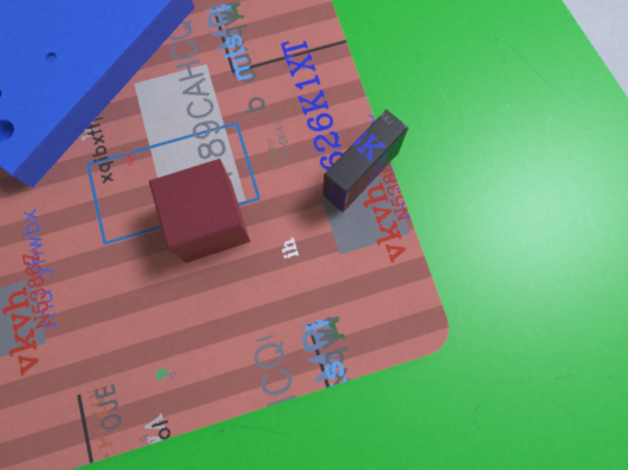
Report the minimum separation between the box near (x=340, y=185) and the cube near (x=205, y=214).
48 millimetres.

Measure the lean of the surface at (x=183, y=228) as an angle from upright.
90°.

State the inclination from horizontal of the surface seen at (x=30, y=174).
90°.

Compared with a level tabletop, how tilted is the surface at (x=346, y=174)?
0°.

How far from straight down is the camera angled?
14°.

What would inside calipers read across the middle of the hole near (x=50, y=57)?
7 millimetres.

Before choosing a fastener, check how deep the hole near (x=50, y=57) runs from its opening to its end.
3 millimetres.

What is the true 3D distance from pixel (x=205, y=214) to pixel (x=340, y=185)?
70 millimetres.

